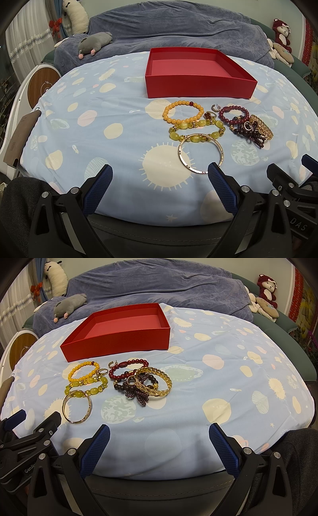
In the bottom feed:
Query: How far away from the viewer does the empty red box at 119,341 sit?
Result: 21.5 centimetres
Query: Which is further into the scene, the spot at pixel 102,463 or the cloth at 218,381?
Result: the cloth at 218,381
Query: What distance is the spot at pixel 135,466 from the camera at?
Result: 11.8 centimetres
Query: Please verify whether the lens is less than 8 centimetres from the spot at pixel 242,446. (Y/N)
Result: N
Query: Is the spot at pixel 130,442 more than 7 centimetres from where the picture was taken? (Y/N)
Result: Y
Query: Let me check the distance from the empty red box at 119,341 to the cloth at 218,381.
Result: 19.6 centimetres
